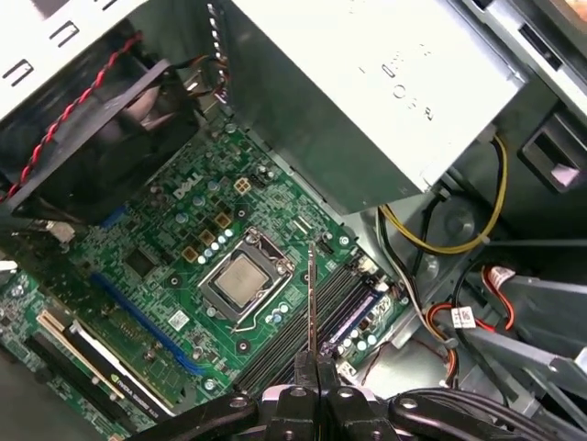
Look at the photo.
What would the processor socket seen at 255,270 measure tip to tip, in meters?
0.068
